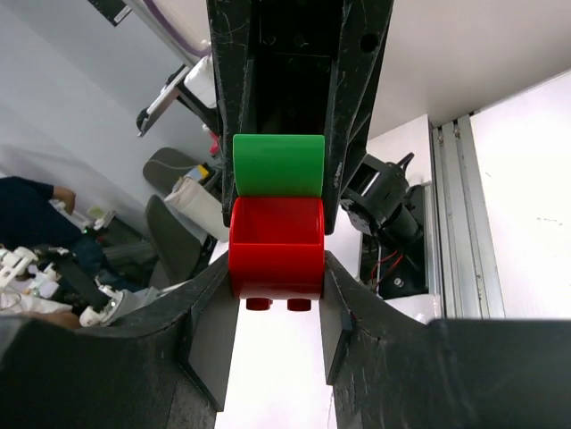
Relative to the camera, the red brick at (277, 248) sits at a depth of 0.12 m.
Relative to the camera, the spot at pixel (88, 36) sits at a depth of 2.21 m.
Relative to the camera, the spot at pixel (99, 212) sits at a depth of 2.70 m.
Relative to the camera, the spot at pixel (389, 147) sits at a depth of 0.71 m.
Relative to the camera, the spot at pixel (261, 341) sits at a depth of 0.60 m.
Relative to the camera, the spot at pixel (8, 145) sits at a depth of 2.40 m.
The z-distance from the camera to the spot at pixel (124, 252) is 2.78 m.
